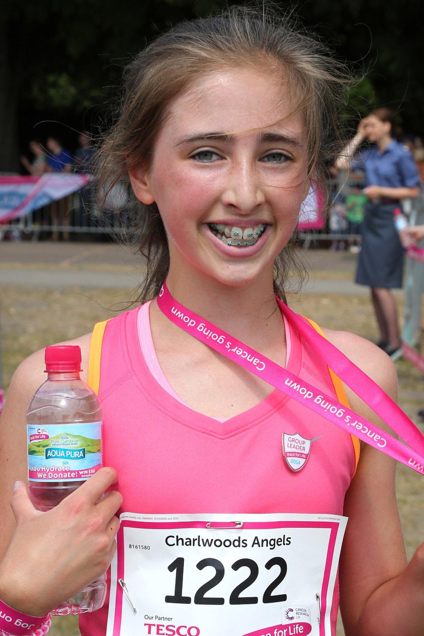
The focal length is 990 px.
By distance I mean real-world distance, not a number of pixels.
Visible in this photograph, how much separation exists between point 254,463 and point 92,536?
0.31 m

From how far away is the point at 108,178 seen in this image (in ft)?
6.72

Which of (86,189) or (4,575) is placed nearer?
(4,575)

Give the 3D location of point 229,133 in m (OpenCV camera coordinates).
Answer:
(0.03, -0.31, 1.67)

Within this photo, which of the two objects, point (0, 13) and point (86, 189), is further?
point (0, 13)

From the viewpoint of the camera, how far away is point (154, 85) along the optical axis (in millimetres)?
1802

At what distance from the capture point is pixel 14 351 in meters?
9.41

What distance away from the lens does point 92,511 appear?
147 centimetres

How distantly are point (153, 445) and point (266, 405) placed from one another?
216mm

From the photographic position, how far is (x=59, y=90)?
112 ft

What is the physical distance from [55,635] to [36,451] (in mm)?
3109

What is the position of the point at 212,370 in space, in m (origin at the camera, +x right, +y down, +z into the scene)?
(0.00, 0.09, 1.78)

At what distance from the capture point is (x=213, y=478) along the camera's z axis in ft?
5.29

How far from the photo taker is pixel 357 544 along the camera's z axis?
70.4 inches

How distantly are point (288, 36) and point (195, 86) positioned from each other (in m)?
0.30

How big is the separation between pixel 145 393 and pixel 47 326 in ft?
29.6

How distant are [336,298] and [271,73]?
10.8 meters

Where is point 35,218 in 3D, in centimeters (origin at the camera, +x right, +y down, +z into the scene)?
(-323, -181, 1827)

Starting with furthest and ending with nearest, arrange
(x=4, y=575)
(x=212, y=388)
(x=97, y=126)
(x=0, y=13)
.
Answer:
(x=0, y=13) → (x=97, y=126) → (x=212, y=388) → (x=4, y=575)

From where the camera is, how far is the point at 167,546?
5.31 ft

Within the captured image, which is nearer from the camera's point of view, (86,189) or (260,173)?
(260,173)

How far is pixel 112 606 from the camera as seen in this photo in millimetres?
1649

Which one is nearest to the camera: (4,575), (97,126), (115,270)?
(4,575)
